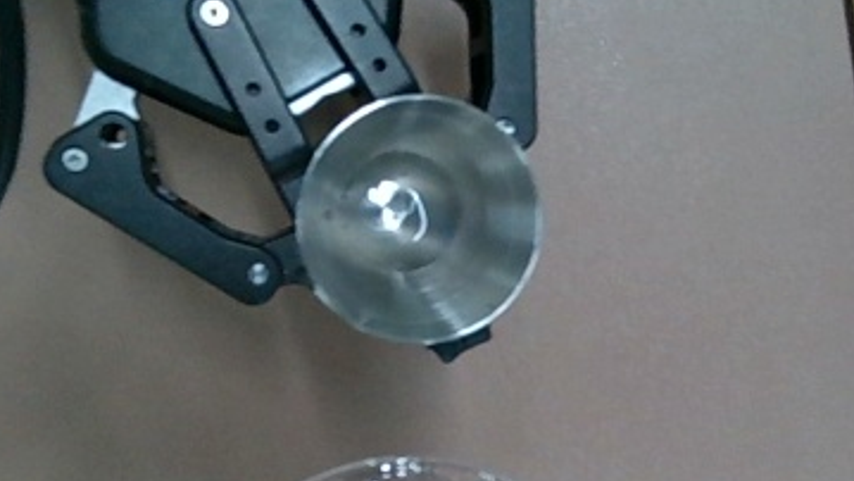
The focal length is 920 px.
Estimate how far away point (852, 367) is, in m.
0.322
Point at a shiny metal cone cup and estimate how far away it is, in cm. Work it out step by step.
Location: (419, 220)
Opposite edges: (418, 94), (418, 344)
Apparent span = 344 - 94 = 250 px
Physical span ≈ 4.5 cm
Distance = focal length * physical span / apparent span = 920 * 4.5 / 250 = 16.6 cm
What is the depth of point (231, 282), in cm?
18.7
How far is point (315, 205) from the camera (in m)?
0.162
